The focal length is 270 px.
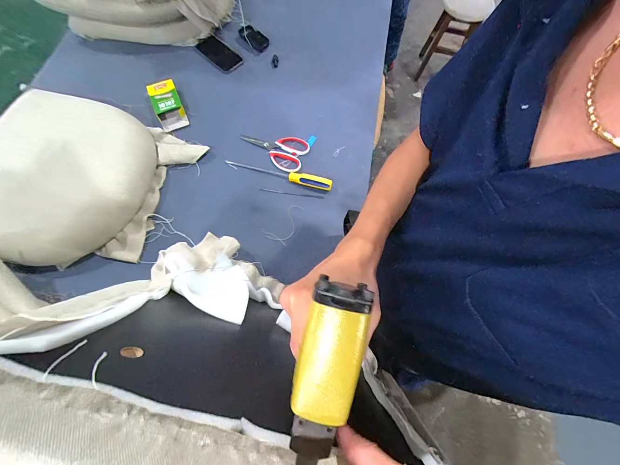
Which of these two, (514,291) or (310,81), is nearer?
(514,291)

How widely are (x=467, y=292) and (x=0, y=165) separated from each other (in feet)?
3.26

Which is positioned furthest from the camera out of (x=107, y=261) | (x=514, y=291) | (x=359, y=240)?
(x=107, y=261)

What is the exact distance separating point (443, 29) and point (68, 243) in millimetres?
1915

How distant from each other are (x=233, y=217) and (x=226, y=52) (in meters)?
0.65

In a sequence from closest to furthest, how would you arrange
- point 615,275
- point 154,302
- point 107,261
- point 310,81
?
point 615,275
point 154,302
point 107,261
point 310,81

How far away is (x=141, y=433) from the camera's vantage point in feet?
0.62

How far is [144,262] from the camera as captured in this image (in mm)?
647

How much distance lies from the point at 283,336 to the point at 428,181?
326mm

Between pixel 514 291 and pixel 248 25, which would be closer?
pixel 514 291

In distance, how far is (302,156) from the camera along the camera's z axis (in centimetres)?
74.0

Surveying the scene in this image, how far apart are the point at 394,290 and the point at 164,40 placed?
3.730 feet

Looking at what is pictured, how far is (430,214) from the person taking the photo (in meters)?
0.29

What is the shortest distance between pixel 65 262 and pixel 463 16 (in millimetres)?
2019

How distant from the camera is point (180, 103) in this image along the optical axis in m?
0.79

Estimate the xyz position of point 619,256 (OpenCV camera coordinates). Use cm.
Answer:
(15.9, 1.3, 14.0)

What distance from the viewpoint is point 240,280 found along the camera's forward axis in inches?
21.22

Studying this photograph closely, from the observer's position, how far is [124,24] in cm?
89.3

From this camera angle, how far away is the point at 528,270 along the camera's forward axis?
17.6 cm

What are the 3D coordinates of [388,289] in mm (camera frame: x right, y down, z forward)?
(95, 70, 330)

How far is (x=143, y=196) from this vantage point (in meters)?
0.68

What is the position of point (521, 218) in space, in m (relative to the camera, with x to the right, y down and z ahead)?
(0.143, -0.009, 0.184)
